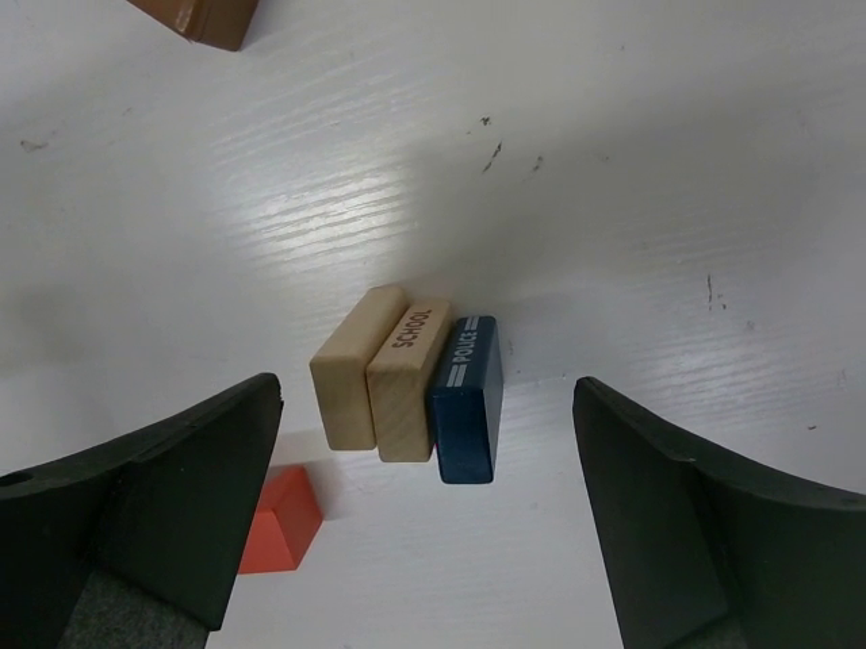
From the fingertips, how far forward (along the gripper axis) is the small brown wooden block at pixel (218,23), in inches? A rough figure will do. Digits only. 3
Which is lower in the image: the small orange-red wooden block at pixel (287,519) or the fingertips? the small orange-red wooden block at pixel (287,519)
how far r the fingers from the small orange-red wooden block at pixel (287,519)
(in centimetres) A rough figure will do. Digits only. 10
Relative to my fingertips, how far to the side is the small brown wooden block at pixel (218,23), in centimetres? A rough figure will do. left: 6
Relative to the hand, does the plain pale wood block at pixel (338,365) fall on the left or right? left
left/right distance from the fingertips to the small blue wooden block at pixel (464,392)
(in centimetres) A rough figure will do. right: 1
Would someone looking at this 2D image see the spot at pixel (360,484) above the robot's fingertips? no
